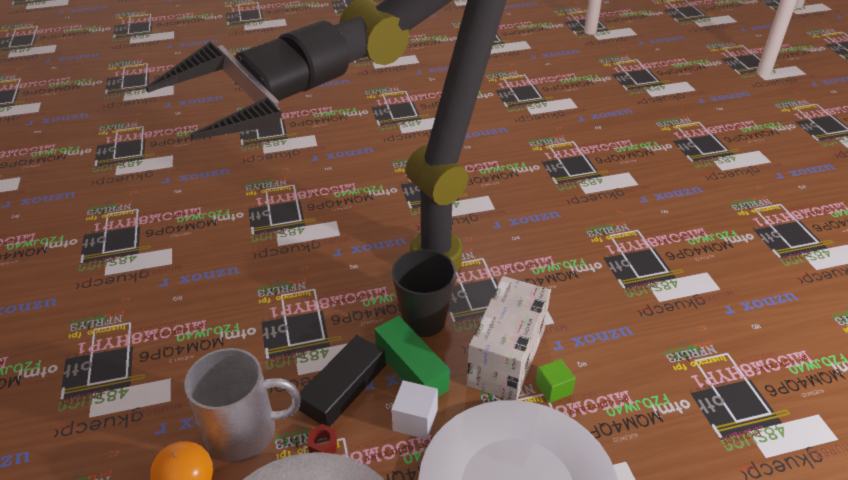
Q: What is the depth value of the mug near (243, 418)? [centimetres]
A: about 78.3 centimeters
Q: Calculate the distance from the block near (411, 356) to the cup near (424, 279). [centimetres]
A: about 13.0 centimeters
Q: Guess how far the spot at pixel (274, 383) is from the lens. [centimetres]
A: about 80.1 centimeters
Q: From the mug near (243, 418), how far is the spot at pixel (709, 79)? [centimetres]
A: about 116.8 centimeters
